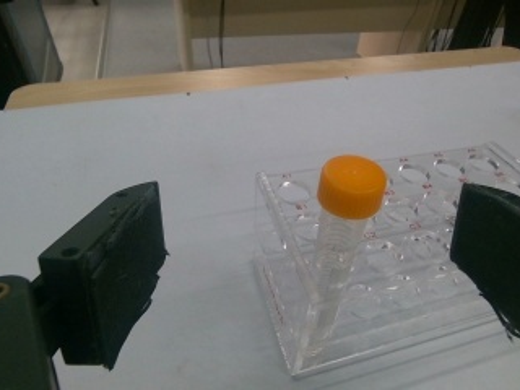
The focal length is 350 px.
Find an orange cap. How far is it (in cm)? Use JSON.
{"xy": [353, 179], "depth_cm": 11.0}
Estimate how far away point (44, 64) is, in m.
1.48
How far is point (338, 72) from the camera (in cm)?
51.0
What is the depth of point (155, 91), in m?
0.43
